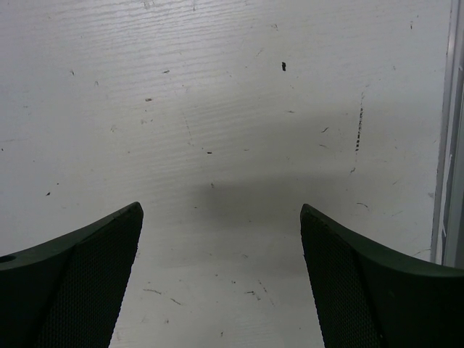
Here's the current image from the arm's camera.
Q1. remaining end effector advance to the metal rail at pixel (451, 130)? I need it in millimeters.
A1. 64 mm forward.

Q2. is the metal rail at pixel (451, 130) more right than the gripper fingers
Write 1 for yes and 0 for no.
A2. 1

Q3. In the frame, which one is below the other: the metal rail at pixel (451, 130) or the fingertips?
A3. The fingertips.

